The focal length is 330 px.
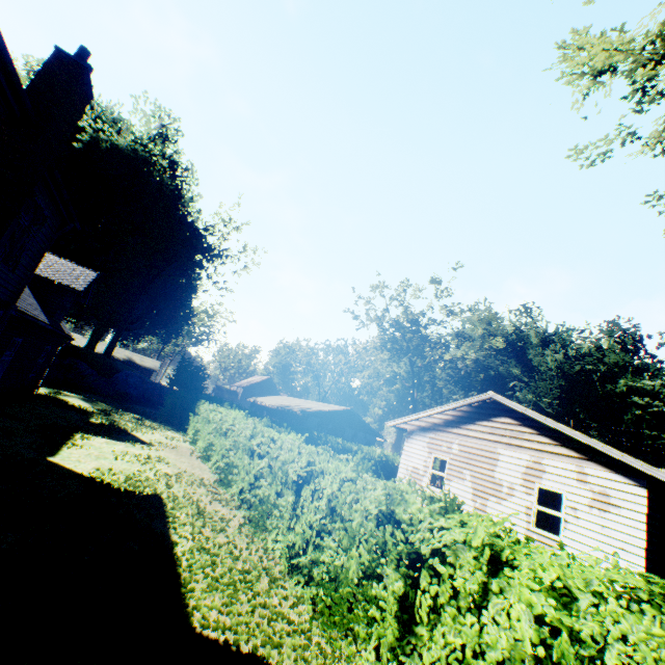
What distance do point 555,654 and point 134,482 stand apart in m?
9.63

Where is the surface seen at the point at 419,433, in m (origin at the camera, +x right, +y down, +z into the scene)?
(4.65, 5.43, 17.83)

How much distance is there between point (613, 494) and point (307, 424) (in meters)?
29.1

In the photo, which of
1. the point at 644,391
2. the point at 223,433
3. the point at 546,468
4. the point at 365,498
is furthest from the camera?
the point at 644,391

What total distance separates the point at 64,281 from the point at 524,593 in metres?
20.4

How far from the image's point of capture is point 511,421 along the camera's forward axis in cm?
1395

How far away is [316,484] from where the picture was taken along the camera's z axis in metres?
7.12

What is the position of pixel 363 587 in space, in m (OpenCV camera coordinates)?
(0.49, 4.07, 5.30)

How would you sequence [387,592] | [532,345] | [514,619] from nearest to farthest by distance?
1. [514,619]
2. [387,592]
3. [532,345]

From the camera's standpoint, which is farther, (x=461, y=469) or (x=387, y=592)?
(x=461, y=469)

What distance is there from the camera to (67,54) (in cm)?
722

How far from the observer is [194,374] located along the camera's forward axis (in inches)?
1299

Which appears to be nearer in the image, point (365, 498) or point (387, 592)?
point (387, 592)

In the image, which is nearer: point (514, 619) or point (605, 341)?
point (514, 619)

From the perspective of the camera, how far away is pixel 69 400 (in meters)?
18.3

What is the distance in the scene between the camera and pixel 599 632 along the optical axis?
2879 mm

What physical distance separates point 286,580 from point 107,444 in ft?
31.9

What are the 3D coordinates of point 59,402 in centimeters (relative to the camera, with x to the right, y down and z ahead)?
(-1398, 360, 1705)

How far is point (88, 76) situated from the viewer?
7.60 m

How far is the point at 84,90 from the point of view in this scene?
772cm

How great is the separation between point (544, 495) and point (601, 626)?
22.2 metres

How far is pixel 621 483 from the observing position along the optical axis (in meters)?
10.3

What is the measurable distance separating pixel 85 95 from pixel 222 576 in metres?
10.8
